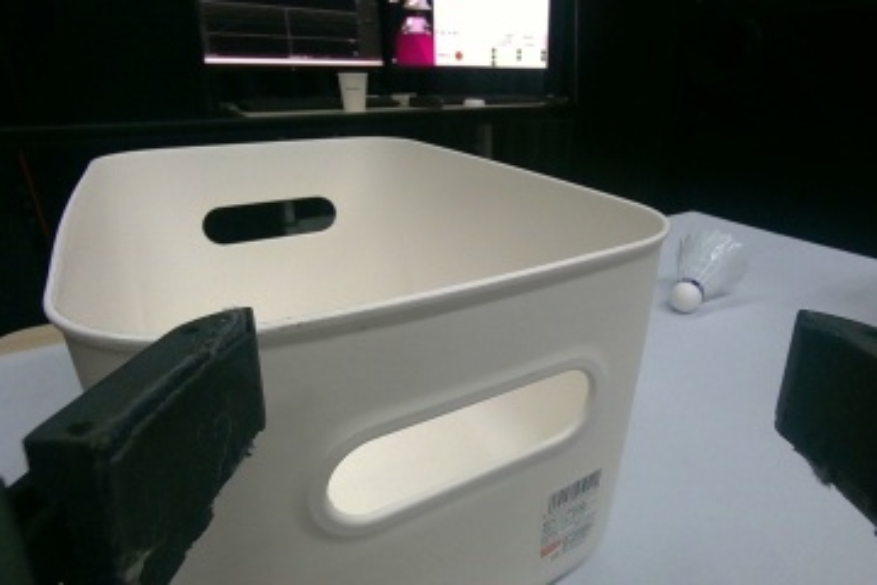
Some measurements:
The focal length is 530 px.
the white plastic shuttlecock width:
6 cm.
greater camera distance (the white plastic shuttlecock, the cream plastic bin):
The white plastic shuttlecock.
